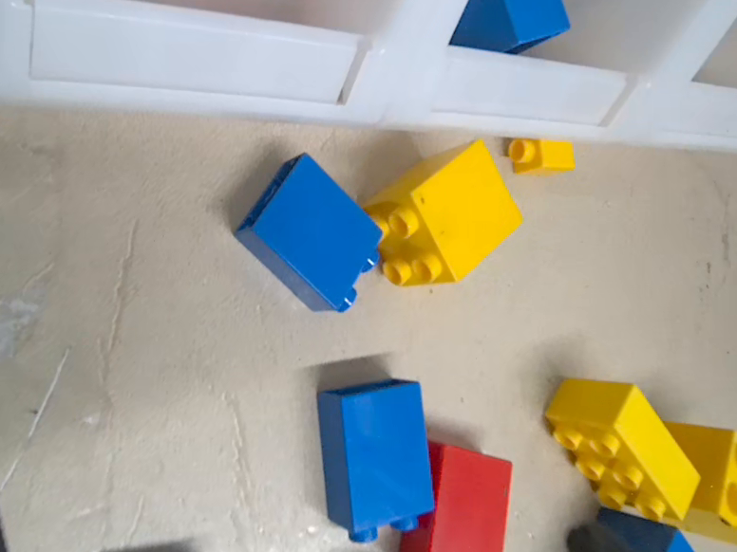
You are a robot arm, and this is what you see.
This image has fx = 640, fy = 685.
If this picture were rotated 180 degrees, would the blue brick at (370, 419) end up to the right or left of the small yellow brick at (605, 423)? right
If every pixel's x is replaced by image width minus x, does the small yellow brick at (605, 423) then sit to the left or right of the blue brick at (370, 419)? left
